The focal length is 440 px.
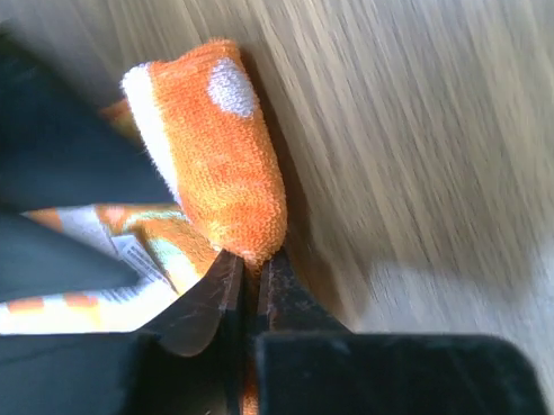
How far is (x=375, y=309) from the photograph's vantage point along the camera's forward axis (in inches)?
5.93

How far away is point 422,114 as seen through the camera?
11.8 cm

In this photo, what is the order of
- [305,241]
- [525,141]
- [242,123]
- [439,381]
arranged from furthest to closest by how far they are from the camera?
1. [305,241]
2. [242,123]
3. [525,141]
4. [439,381]

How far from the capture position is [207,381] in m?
0.064

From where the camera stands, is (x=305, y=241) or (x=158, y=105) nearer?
(x=158, y=105)

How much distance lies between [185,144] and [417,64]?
0.225ft

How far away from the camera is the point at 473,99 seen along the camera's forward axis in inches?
4.33

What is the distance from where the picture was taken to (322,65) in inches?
5.01

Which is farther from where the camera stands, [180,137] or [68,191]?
[68,191]

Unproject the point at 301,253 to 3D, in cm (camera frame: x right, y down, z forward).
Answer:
(0.9, 1.6, 15.8)

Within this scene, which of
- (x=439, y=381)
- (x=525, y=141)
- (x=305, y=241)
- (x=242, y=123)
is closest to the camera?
(x=439, y=381)

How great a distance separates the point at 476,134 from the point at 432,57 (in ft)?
0.074

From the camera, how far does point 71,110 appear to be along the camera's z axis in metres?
0.156

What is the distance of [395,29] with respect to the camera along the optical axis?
11.3 centimetres

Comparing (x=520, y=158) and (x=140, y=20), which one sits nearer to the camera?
(x=520, y=158)

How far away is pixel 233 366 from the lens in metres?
0.095

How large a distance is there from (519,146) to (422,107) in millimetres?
26

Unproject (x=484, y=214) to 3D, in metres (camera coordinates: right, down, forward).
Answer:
(0.056, 0.002, 0.119)

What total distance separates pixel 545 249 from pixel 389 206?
0.139 ft

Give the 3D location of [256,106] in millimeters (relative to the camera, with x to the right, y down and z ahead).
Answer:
(-6, -31, 134)

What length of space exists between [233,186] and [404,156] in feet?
0.165

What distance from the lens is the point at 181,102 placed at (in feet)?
0.425

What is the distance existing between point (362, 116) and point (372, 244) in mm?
41
